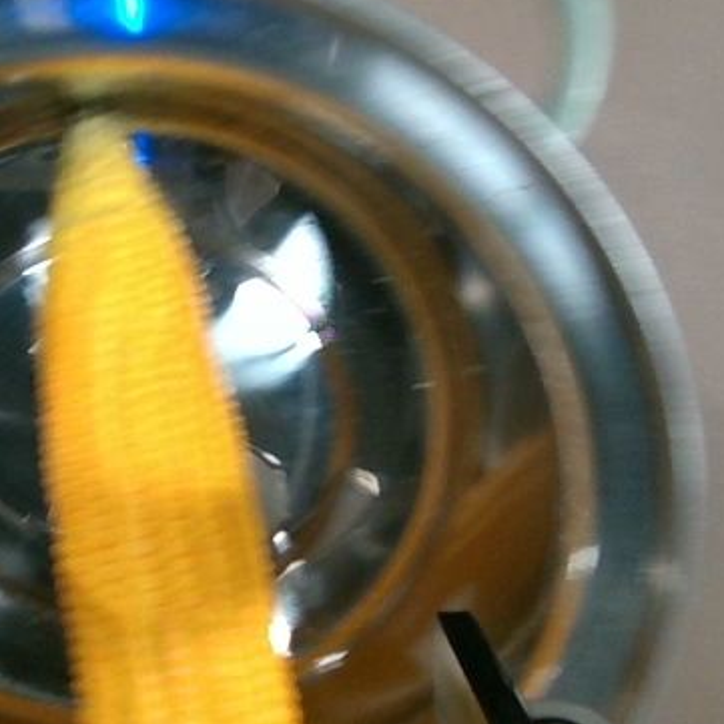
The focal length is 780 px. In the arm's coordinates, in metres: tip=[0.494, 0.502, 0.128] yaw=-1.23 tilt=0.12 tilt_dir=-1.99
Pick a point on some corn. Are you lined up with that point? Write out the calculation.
Corn: at (147, 460)
Going straight down, the gripper lands at: (203, 552)
Gap right in the image ≈ -0.014 m
Gap up in the image ≈ 0.024 m
Image right, in the arm's axes = (cos(yaw), sin(yaw)) = (cos(-1.23), sin(-1.23)) = (0.334, -0.942)
Image up, in the arm's axes = (-sin(yaw), cos(yaw)) = (0.942, 0.334)
Move = gap right · image right + gap up · image up = -0.014 · (0.334, -0.942) + 0.024 · (0.942, 0.334) = (0.018, 0.021) m
Target = tip + move = (0.494, 0.502) + (0.018, 0.021) = (0.512, 0.523) m
Distance to move = √(0.018² + 0.021²) = 0.028 m
Lined up (within 0.02 m)? 0.028 ≥ 0.02, so no
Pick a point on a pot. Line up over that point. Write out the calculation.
Pot: at (578, 317)
Going straight down, the gripper lands at: (203, 552)
Gap right in the image ≈ 0.078 m
Gap up in the image ≈ 0.064 m
Image right, in the arm's axes = (cos(yaw), sin(yaw)) = (cos(-1.23), sin(-1.23)) = (0.334, -0.942)
Image up, in the arm's axes = (-sin(yaw), cos(yaw)) = (0.942, 0.334)
Move = gap right · image right + gap up · image up = 0.078 · (0.334, -0.942) + 0.064 · (0.942, 0.334) = (0.086, -0.052) m
Target = tip + move = (0.494, 0.502) + (0.086, -0.052) = (0.580, 0.450) m
Distance to move = √(0.086² + (-0.052)²) = 0.100 m
Lined up already (within 0.02 m)? 0.100 ≥ 0.02, so no
